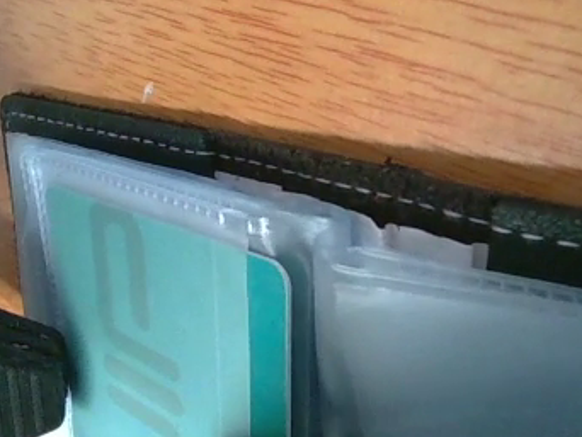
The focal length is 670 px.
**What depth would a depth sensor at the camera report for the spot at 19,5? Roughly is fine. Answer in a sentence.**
The image puts the spot at 19,5 at a depth of 0.12 m.

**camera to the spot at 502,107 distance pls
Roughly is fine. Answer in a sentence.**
By my estimate, the spot at 502,107 is 0.07 m from the camera.

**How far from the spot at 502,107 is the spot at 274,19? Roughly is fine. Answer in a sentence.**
A straight line from the spot at 274,19 to the spot at 502,107 would be 0.03 m long.

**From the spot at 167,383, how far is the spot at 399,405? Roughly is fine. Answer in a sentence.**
From the spot at 167,383 to the spot at 399,405 it is 0.04 m.

